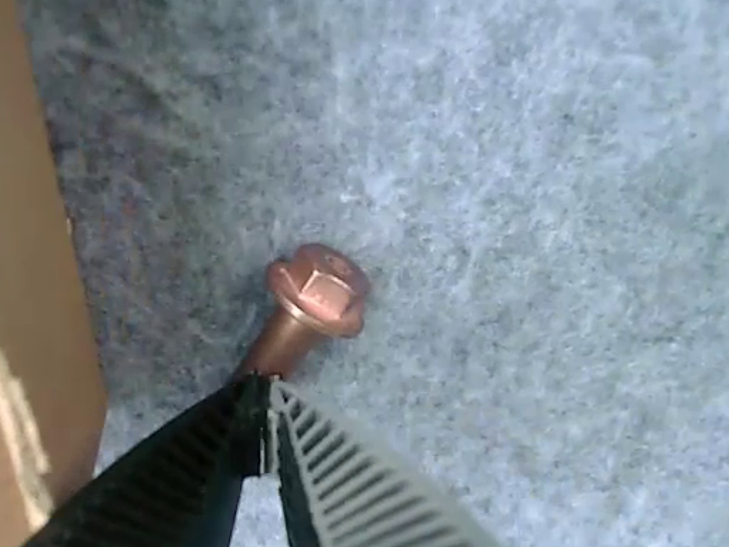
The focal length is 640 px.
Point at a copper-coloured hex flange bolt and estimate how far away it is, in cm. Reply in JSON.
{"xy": [320, 290], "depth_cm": 11.2}
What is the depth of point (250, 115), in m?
0.103
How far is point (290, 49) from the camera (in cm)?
9.9
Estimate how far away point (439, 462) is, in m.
0.142
